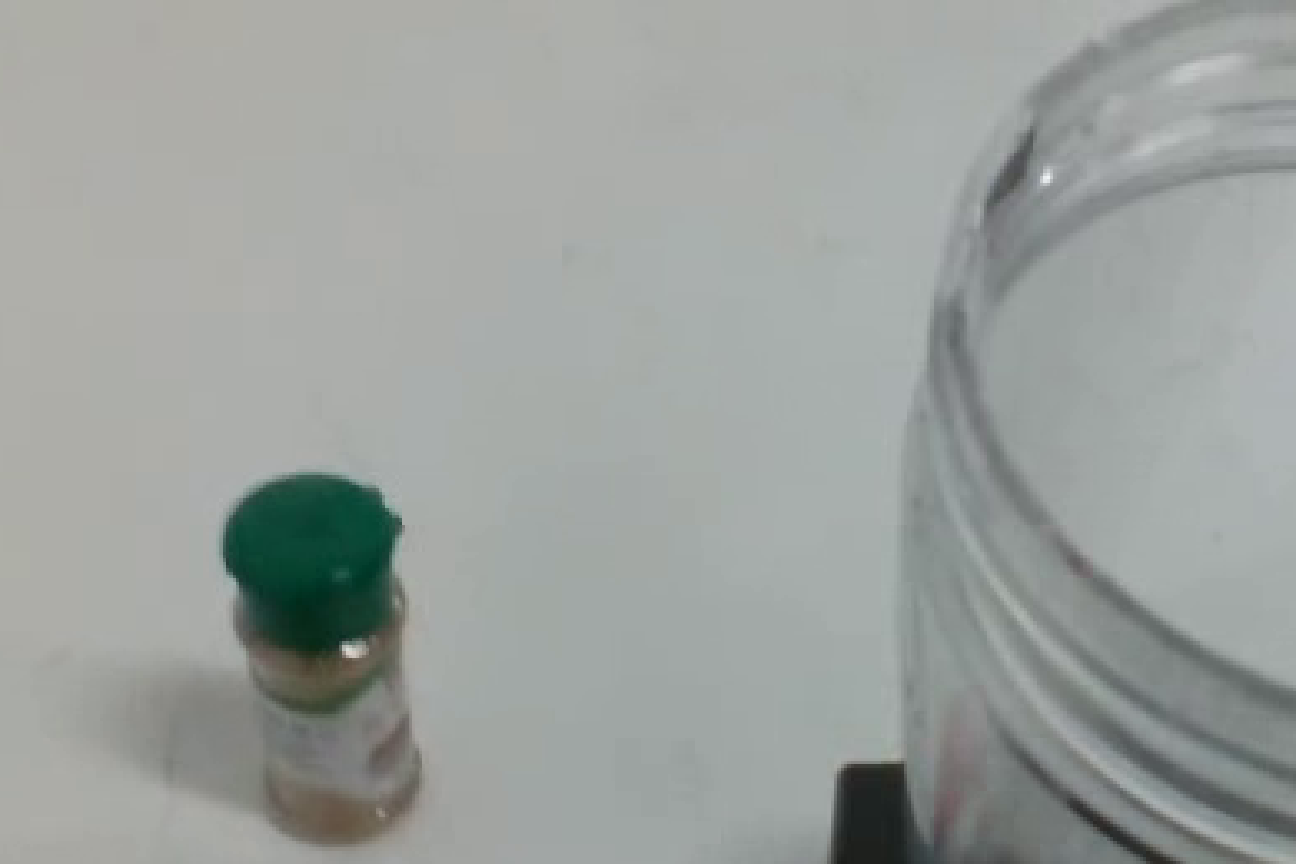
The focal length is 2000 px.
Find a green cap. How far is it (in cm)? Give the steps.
Position in the image: (307, 540)
Edge pixels: (312, 476), (312, 649)
Size in the image = 649 − 476 = 173 px
Actual size ≈ 3.9 cm
Depth = focal length × actual size / size in the image = 2000 × 3.9 / 173 = 45.1 cm
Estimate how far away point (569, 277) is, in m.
0.65
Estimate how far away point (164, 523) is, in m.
0.57
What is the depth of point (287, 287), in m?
0.64
